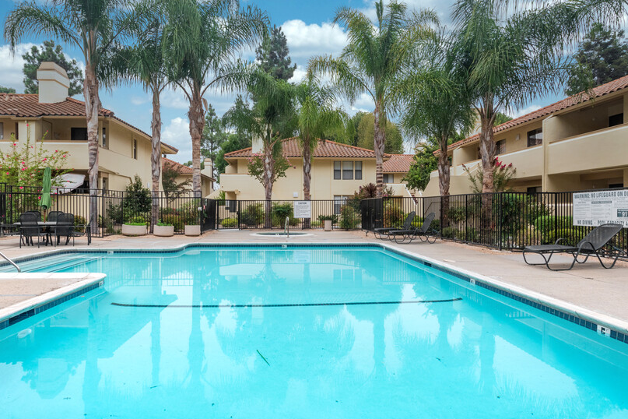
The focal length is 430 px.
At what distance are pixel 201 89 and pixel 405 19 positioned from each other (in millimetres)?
8847

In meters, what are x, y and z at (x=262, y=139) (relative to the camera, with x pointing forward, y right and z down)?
(23.51, -2.82, -3.83)

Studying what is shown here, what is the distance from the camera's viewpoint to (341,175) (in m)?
33.1

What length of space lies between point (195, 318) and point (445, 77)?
12.8m

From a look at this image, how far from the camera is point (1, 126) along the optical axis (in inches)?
872

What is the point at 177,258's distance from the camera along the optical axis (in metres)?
12.3

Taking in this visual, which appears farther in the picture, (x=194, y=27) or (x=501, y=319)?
(x=194, y=27)

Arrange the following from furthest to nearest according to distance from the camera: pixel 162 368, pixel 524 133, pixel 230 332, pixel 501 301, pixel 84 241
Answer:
pixel 524 133 > pixel 84 241 > pixel 501 301 > pixel 230 332 > pixel 162 368

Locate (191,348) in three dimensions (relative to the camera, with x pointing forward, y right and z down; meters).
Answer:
(4.78, -1.38, 1.55)

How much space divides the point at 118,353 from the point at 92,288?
309 cm

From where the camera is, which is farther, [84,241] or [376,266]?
[84,241]

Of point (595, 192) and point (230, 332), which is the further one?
point (595, 192)

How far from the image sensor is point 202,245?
1520cm

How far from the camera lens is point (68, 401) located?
11.3 feet

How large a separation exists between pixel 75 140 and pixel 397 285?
20.9 metres

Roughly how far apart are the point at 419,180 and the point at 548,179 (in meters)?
11.5

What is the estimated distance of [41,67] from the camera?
23.7 meters

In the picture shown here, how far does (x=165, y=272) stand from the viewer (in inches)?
389

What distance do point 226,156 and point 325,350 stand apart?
94.6 feet

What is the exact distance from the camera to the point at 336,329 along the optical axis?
564cm

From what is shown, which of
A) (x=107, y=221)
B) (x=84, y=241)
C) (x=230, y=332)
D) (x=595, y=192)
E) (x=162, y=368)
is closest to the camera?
(x=162, y=368)

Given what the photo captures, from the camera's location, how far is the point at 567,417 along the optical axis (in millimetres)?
3426

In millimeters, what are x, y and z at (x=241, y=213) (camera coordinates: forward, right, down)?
(27805, -4699, 272)
